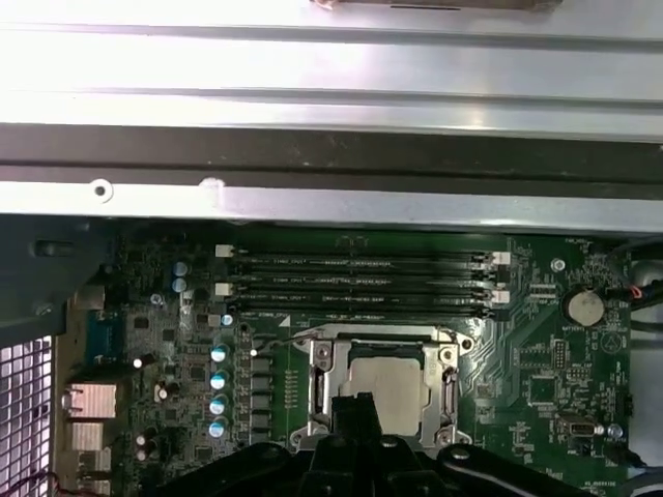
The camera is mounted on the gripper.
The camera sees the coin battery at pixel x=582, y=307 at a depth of two hundred twenty-eight millimetres.
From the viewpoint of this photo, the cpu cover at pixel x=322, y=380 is two hundred twenty-seven millimetres away.
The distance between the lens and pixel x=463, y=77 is two hundred fifty-nine millimetres.
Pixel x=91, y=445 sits two hundred two millimetres from the camera.
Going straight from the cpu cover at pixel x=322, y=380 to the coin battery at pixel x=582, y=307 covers one hundred fifty-one millimetres.
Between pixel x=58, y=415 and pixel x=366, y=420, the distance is one hundred fifty-nine millimetres.
